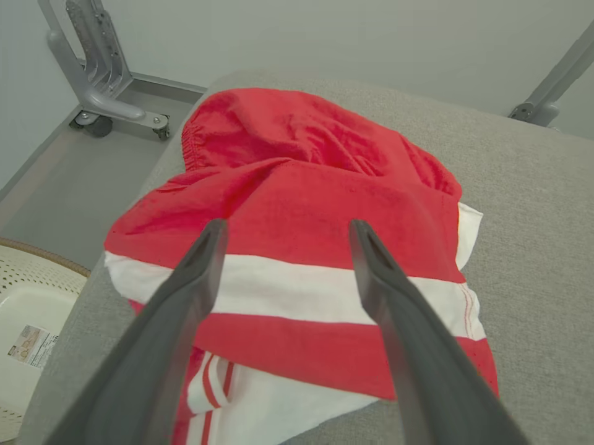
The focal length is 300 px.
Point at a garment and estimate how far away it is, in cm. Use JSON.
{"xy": [296, 167], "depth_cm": 19.1}
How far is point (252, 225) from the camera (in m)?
0.173
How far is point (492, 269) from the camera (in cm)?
25.2
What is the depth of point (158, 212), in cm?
19.5
